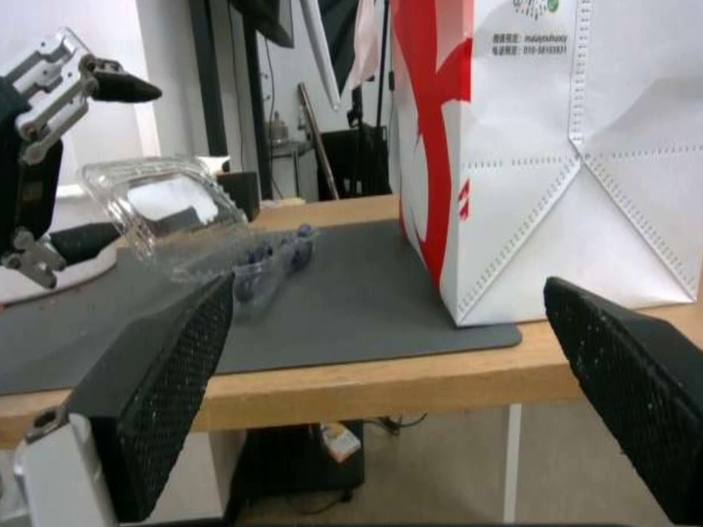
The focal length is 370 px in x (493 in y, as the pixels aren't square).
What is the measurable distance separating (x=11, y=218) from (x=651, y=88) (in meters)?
0.464

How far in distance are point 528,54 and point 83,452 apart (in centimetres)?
28.8

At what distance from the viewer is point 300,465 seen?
1.261 meters

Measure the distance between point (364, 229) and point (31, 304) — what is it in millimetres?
437

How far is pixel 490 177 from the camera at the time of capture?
271 mm

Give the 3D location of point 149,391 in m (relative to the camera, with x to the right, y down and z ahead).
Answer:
(-0.041, 0.019, 0.075)

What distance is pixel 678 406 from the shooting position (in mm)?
70

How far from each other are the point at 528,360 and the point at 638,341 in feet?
0.576

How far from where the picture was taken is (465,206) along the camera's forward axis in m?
0.274

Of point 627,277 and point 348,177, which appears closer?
point 627,277

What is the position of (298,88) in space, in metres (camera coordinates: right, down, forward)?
(-0.396, -0.994, 2.827)

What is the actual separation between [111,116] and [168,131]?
0.143m

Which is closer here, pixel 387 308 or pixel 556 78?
pixel 556 78

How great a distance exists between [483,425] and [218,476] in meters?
0.944

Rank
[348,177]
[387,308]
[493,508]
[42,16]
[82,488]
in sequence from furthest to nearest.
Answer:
[348,177] → [493,508] → [42,16] → [387,308] → [82,488]

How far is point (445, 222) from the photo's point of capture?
30.2cm

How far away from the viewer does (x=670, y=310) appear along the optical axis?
0.290 metres

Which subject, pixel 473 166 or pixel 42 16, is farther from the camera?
pixel 42 16

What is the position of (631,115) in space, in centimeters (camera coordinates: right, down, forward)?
(20.4, -8.1, 26.6)

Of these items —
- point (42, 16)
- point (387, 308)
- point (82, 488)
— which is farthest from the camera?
point (42, 16)

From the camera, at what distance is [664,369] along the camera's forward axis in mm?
75

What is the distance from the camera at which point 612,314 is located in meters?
0.092

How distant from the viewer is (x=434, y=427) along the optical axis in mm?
1409
